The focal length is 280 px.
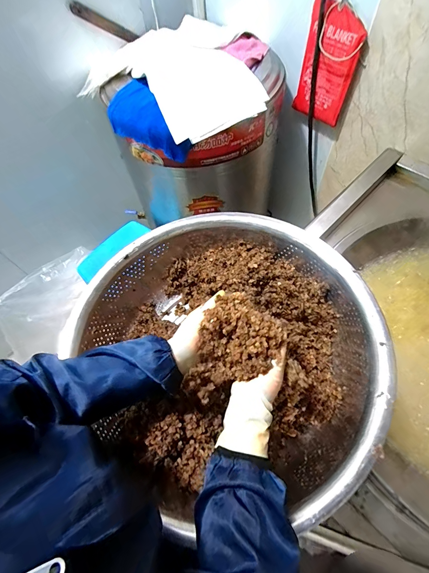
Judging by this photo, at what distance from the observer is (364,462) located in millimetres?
384

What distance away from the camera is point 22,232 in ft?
4.202

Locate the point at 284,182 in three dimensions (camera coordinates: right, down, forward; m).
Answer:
(0.329, -0.485, 1.303)

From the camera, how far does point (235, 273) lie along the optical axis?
1.919ft

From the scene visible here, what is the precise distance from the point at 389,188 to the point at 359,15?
1.686ft

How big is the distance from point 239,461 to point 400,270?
2.448ft

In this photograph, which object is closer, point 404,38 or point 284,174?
point 404,38

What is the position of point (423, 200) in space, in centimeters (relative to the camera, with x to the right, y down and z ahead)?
(72.2, -29.8, 95.9)

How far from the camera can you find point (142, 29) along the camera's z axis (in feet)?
3.098

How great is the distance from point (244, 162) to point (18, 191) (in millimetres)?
859

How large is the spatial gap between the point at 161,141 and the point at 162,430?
2.363 ft

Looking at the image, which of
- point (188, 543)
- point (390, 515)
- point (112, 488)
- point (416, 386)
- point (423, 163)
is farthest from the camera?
point (423, 163)

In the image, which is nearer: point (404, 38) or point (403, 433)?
point (403, 433)

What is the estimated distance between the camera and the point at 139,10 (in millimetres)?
885

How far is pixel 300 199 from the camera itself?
4.213ft

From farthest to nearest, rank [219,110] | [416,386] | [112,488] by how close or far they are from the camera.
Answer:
[219,110]
[416,386]
[112,488]

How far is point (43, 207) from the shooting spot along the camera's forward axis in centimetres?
119.0

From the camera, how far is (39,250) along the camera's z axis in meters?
1.423

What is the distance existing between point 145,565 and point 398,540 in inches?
20.95

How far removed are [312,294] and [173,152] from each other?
1.859 ft

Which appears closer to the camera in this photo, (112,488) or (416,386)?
(112,488)

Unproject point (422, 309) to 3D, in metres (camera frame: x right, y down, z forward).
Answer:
(0.573, 0.062, 0.766)

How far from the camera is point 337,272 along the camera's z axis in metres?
0.531
